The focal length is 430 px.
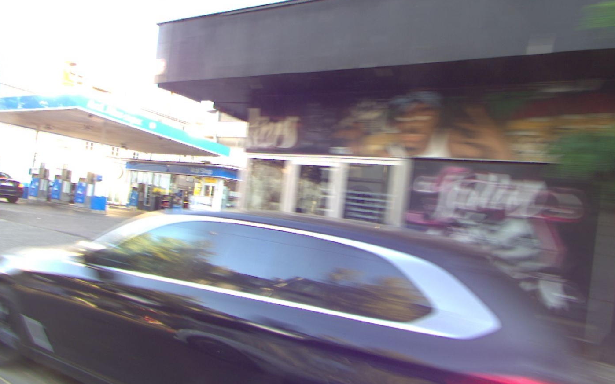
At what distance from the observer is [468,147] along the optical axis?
6.60 m

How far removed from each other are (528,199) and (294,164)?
3.96m

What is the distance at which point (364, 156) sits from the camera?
7424 millimetres

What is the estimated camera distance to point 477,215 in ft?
20.5

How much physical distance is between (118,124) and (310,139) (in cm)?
1435

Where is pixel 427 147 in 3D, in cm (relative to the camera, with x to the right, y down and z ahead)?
(189, -67, 691)

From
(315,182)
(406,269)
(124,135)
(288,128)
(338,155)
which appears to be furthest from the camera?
(124,135)

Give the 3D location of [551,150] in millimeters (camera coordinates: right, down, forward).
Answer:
(3216, -522, 5794)

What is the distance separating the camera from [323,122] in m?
7.97

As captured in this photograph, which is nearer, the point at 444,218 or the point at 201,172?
the point at 444,218

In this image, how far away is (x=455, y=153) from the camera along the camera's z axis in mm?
6685

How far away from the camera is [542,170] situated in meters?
5.87

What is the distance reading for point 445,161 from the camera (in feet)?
21.5

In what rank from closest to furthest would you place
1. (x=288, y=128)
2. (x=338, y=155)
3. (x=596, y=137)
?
(x=596, y=137), (x=338, y=155), (x=288, y=128)

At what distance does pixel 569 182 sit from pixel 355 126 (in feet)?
11.0

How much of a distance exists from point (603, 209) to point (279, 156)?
5.20 m

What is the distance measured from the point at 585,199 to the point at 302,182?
7.20m

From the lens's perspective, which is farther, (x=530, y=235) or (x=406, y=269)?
(x=530, y=235)

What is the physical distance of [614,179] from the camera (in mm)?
5489

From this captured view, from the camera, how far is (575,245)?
5.60 m

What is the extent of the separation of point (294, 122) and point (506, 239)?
13.8 feet

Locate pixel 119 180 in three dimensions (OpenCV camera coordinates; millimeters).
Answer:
(-16859, -1023, 39137)

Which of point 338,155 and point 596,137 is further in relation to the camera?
point 338,155
